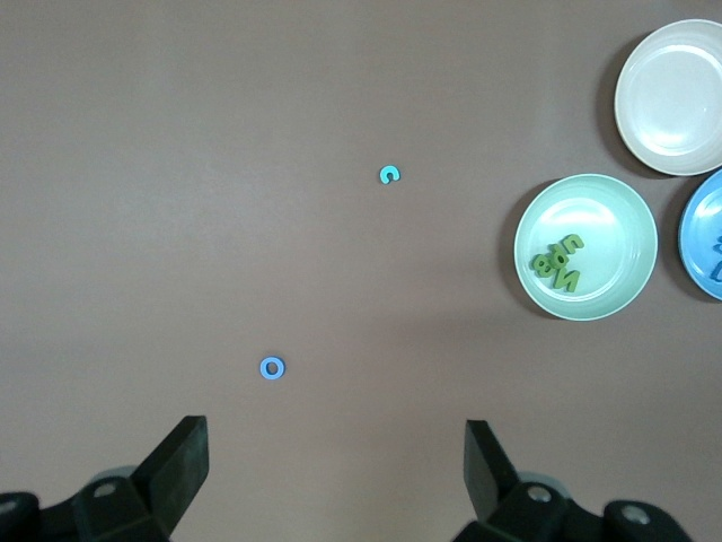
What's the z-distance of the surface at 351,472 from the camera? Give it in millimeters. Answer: 633 mm
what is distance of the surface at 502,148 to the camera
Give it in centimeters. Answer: 59.2 cm
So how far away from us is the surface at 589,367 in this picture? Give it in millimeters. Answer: 631 mm
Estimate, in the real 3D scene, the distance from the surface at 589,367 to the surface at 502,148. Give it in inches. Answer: 13.3 in
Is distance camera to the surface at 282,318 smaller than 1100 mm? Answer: yes
